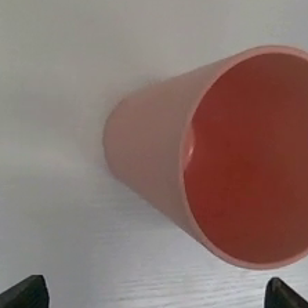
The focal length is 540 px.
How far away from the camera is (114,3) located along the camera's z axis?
1.032 feet

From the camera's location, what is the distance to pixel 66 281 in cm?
31.4

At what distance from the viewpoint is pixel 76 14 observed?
30.7 cm

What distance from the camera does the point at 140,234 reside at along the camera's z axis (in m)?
0.331

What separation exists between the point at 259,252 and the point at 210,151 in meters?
0.108

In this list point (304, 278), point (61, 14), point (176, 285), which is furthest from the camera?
point (304, 278)

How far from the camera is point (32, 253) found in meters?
0.306

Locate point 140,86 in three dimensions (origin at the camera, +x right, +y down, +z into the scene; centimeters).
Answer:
(-0.8, -3.8, 32.4)

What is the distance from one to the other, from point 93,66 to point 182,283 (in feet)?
0.478

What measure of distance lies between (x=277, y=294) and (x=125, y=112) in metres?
0.173

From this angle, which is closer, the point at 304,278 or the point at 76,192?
the point at 76,192

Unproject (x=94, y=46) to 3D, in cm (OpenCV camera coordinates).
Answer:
(-3.3, -5.9, 31.1)

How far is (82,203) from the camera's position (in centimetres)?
31.5

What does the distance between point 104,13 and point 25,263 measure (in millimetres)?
146

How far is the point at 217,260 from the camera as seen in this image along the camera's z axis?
354mm

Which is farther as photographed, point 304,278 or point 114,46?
point 304,278

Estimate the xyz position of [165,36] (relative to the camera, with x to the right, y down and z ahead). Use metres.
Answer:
(0.007, -0.067, 0.328)

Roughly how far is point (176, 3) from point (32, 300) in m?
0.235

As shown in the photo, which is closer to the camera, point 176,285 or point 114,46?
point 114,46

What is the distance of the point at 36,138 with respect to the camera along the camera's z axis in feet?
0.992

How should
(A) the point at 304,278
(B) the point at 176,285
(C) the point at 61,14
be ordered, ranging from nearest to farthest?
(C) the point at 61,14 < (B) the point at 176,285 < (A) the point at 304,278

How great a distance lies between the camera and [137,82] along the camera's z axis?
0.323 metres

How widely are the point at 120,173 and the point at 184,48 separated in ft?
0.292
